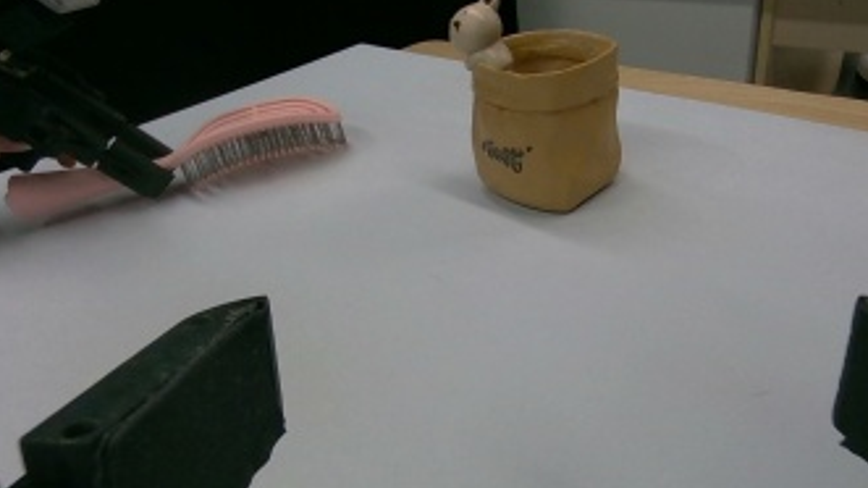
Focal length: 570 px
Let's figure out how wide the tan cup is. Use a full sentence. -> The real-world width of the tan cup is close to 7.5cm.
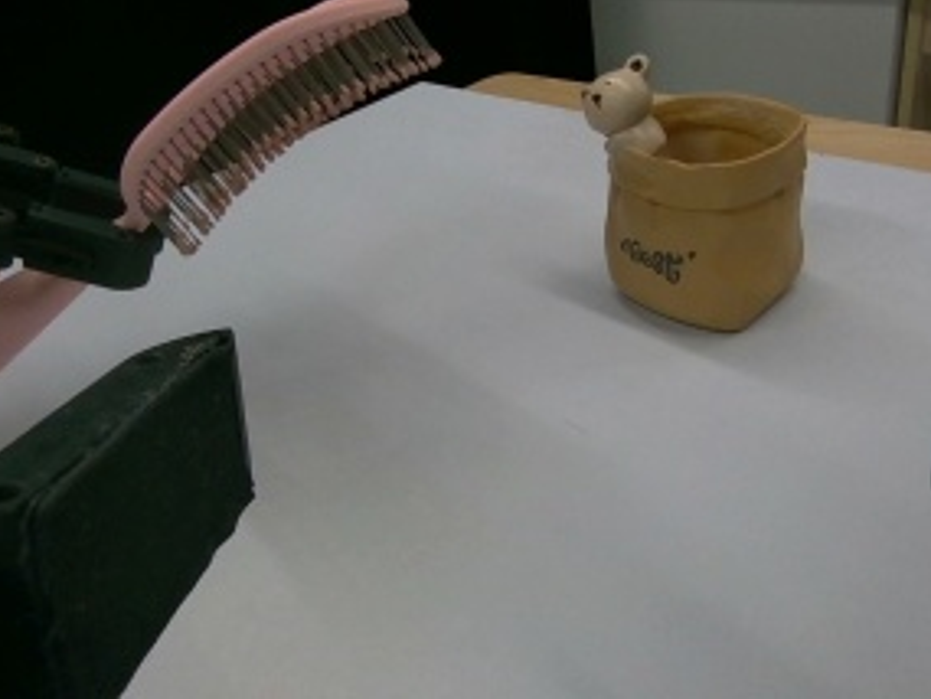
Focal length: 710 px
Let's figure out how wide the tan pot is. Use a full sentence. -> The real-world width of the tan pot is close to 7.5cm.
